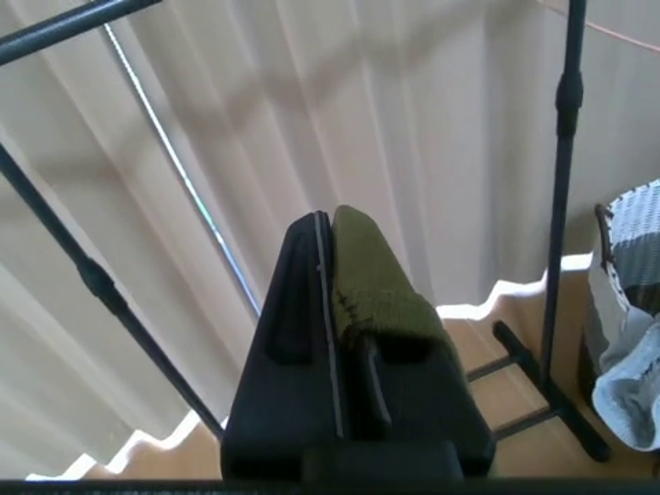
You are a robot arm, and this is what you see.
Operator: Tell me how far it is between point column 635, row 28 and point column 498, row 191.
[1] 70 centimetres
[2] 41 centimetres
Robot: 2
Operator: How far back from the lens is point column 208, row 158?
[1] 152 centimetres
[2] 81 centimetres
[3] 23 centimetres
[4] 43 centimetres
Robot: 2
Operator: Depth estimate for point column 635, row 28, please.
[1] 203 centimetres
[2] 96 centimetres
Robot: 2
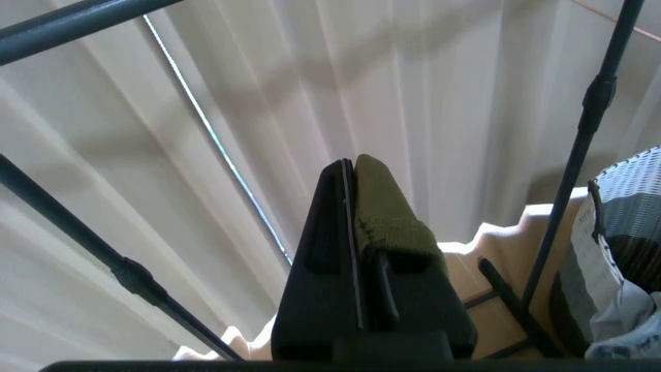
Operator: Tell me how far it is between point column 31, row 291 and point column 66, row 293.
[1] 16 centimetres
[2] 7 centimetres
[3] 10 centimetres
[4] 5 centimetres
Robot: 2
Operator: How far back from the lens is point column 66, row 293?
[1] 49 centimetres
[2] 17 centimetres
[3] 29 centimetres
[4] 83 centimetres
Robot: 4
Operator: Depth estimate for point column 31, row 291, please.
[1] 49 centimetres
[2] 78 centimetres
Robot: 2
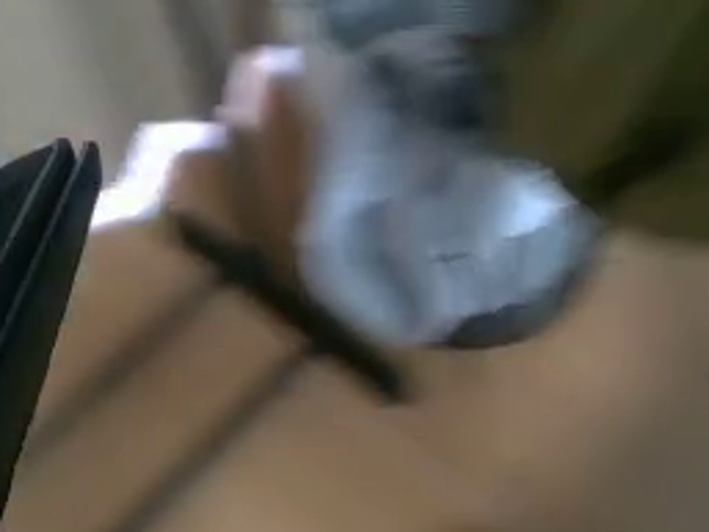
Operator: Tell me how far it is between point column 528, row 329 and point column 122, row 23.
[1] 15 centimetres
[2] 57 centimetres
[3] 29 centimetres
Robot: 2
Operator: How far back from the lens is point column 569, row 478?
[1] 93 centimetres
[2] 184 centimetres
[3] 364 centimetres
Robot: 1
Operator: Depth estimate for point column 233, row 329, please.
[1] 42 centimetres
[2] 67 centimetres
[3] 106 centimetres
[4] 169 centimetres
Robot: 3
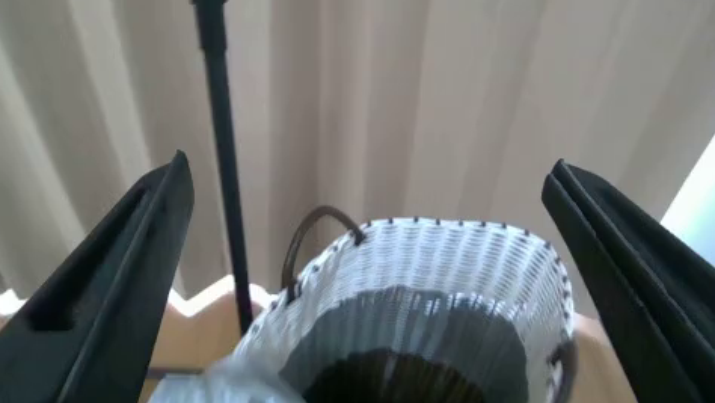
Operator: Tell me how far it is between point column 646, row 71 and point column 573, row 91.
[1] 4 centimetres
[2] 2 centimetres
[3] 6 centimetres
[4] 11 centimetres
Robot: 4
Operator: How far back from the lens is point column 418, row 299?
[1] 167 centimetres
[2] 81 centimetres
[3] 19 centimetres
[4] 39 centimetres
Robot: 2
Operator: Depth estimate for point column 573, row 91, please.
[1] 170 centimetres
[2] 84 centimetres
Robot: 2
